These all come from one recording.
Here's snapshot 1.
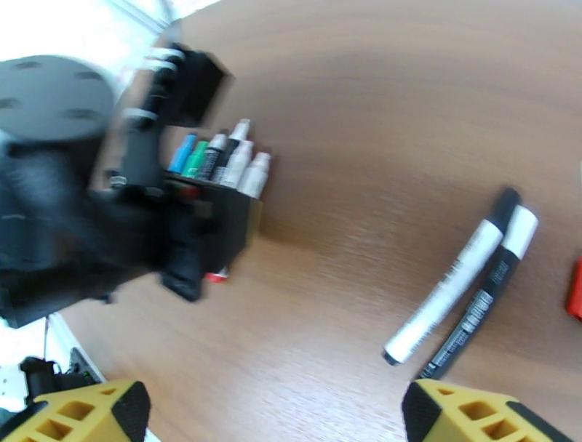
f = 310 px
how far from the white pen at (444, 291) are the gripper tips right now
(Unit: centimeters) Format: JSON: {"value_cm": 12.8}
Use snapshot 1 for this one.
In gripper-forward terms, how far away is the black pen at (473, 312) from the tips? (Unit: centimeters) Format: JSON {"value_cm": 6.2}
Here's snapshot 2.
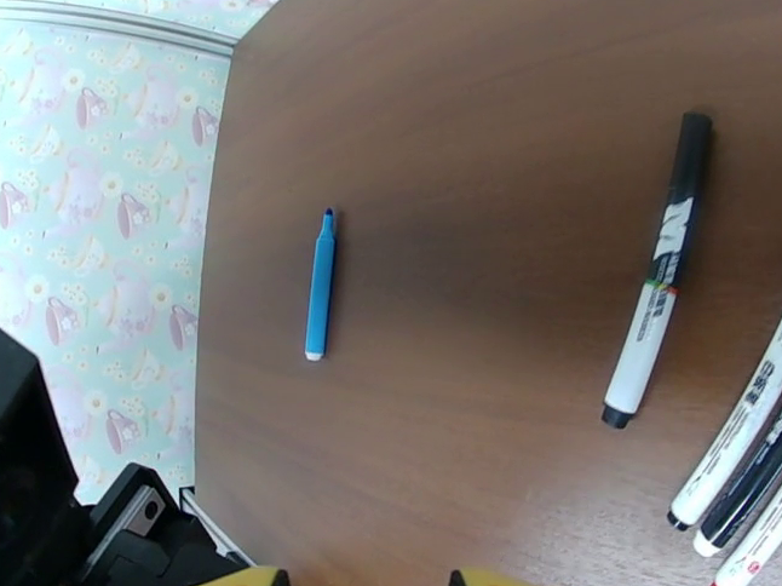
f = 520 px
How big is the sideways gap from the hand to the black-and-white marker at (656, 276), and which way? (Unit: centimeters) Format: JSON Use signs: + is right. {"right_cm": 11.3}
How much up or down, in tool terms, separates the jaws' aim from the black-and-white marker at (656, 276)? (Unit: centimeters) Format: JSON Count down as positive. {"down_cm": -1.6}
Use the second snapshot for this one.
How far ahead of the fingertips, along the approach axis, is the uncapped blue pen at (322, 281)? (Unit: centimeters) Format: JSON {"value_cm": 31.7}
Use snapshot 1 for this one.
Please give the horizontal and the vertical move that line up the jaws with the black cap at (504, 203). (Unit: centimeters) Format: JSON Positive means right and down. {"right_cm": 14.2, "down_cm": -3.6}
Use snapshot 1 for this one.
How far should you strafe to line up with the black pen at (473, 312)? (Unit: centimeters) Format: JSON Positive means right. {"right_cm": 11.4}
